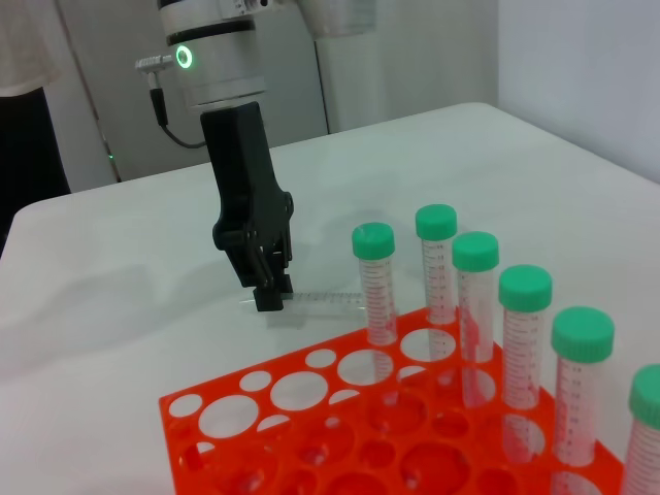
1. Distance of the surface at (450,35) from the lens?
The z-distance from the camera to the surface at (450,35) is 107.7 cm.
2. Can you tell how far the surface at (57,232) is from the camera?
From the viewpoint of this photo, the surface at (57,232) is 65.6 cm away.
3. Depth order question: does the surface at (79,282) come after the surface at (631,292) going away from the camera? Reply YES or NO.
YES.
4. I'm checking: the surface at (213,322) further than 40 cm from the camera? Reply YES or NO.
YES.
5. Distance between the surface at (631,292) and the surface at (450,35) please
The distance separating the surface at (631,292) and the surface at (450,35) is roughly 73.1 cm.
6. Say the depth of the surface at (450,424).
The surface at (450,424) appears at a camera distance of 30.5 cm.
